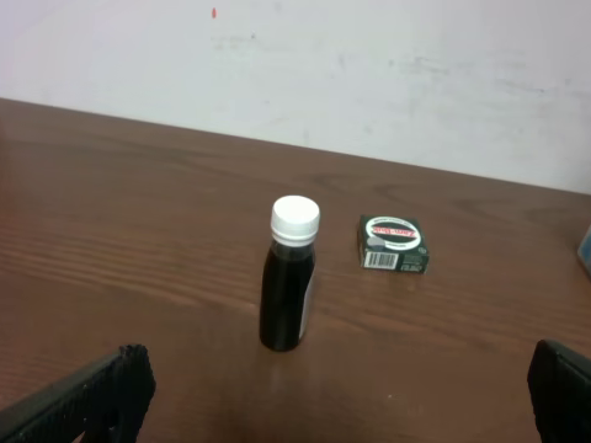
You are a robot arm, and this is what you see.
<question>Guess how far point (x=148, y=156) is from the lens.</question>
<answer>The camera is 54.3 centimetres from point (x=148, y=156).</answer>
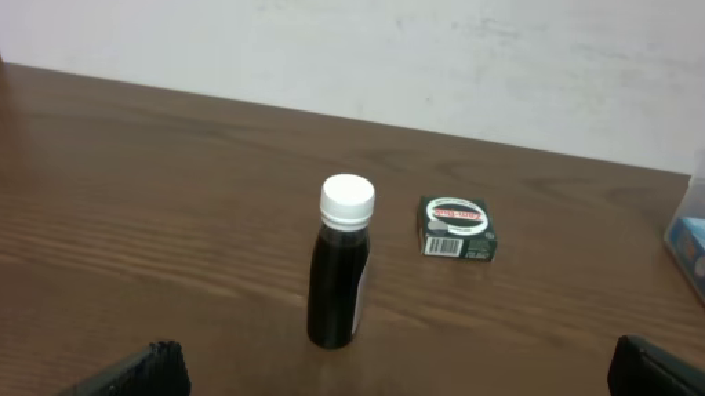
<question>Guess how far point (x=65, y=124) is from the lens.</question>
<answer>The camera is 51.6 centimetres from point (x=65, y=124).</answer>
